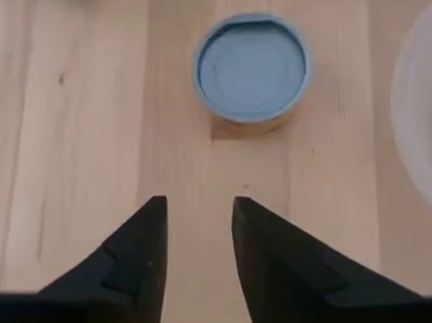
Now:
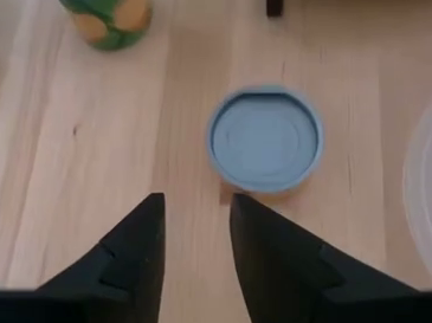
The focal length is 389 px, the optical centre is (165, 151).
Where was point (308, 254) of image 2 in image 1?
on the gripper
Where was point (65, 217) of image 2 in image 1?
[59, 165]
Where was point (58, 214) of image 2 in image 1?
[52, 163]
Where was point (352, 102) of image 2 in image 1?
[340, 27]
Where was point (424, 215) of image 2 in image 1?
[411, 132]
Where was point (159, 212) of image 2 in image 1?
on the gripper
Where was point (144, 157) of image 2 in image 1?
[133, 100]
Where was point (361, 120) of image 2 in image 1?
[350, 44]
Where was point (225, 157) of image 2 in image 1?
[213, 91]
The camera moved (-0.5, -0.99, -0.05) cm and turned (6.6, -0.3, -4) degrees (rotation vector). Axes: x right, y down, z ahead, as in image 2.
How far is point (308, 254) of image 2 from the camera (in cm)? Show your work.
Match in image 1: it moves with the camera, so can't triangulate
Depth by eye ≈ 7.2 cm
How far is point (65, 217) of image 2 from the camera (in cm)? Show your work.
Match in image 1: (59, 165)
Lens distortion: small
Corrected for the turn = (59, 165) rotated by (-6.6, 0.3, 4) degrees = (58, 203)
Disparity in y = 203 - 217 = -14 px
Pixels from centre = 203 - 151 = 52 px
Depth = (focal length × move down - pixels from centre × move ahead) / disparity = (389 × (-0.99) - 52 × (-0.05)) / (-14) = (-385.11 - (-2.6)) / (-14) = -382.51 / (-14) = 27.3 cm
